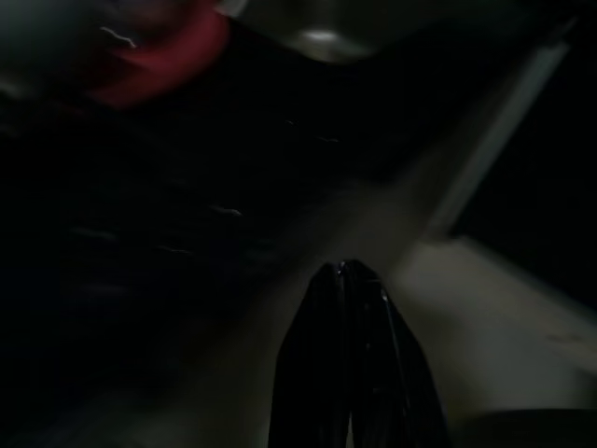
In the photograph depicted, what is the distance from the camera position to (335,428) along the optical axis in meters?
0.067

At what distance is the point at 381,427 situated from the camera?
0.217 feet

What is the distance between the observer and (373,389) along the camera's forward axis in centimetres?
7.0

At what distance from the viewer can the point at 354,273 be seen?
94 millimetres

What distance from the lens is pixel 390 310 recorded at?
0.081m

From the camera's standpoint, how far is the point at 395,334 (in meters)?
0.075
